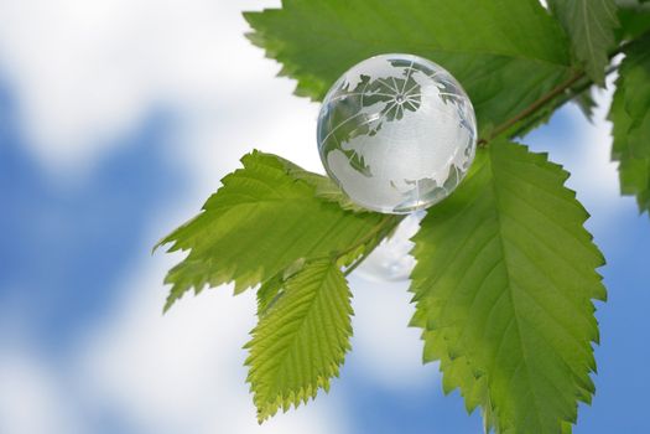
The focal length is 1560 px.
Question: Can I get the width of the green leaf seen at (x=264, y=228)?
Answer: 3.9 centimetres

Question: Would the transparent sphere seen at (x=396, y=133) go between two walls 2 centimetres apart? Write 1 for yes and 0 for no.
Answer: 0

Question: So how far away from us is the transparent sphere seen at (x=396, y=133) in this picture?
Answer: 43.3 centimetres

